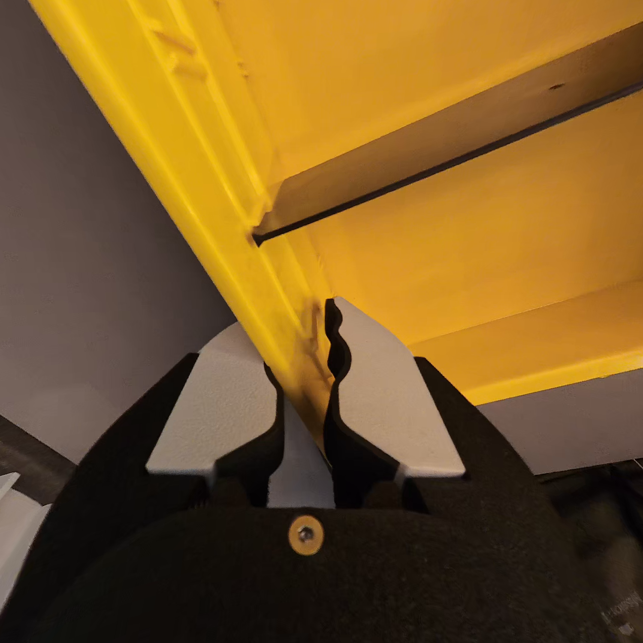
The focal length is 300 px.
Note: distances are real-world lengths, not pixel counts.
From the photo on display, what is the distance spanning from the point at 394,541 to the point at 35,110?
0.692 ft

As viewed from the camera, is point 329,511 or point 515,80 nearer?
point 329,511

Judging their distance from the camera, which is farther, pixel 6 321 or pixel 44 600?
pixel 6 321

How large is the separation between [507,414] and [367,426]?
0.256 metres

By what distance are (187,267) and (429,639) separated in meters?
0.184

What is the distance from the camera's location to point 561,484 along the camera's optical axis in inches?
15.23

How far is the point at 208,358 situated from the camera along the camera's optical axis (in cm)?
9.0

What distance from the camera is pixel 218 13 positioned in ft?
0.377

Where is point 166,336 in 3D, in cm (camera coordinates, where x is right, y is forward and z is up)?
(-11.0, 20.8, -1.1)

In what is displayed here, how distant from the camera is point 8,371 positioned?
22.1 centimetres

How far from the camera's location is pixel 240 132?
0.344ft

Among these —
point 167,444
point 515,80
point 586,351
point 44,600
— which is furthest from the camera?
point 586,351

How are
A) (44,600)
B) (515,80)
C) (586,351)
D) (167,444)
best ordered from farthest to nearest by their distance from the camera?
(586,351) > (515,80) > (167,444) > (44,600)

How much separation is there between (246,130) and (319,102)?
1.74 inches

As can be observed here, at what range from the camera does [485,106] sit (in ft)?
0.390

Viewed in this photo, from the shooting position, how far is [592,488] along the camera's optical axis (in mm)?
371

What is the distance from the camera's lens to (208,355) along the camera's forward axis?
0.091 meters

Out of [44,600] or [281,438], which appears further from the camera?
[281,438]

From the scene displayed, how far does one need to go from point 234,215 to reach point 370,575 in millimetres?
86

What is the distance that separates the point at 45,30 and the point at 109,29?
114 millimetres

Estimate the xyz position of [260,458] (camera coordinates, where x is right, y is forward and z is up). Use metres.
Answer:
(-0.014, 0.069, -0.032)

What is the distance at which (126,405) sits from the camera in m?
0.248

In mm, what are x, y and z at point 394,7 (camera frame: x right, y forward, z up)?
(28, 121, 123)
